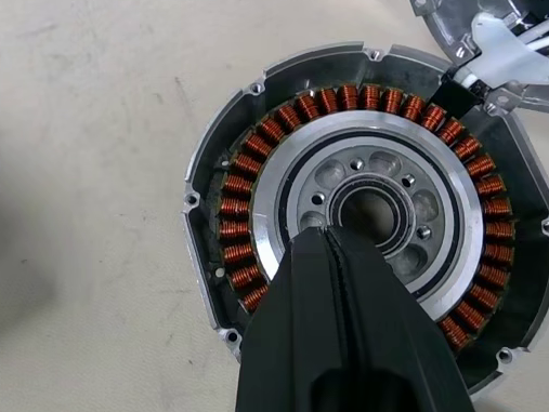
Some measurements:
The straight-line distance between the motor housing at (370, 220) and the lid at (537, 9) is 6.4 cm.
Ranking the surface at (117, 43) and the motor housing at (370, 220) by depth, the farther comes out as the surface at (117, 43).
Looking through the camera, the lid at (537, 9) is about 9.9 cm away.
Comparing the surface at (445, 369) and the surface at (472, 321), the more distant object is the surface at (472, 321).
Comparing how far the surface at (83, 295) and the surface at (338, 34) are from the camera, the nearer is the surface at (83, 295).
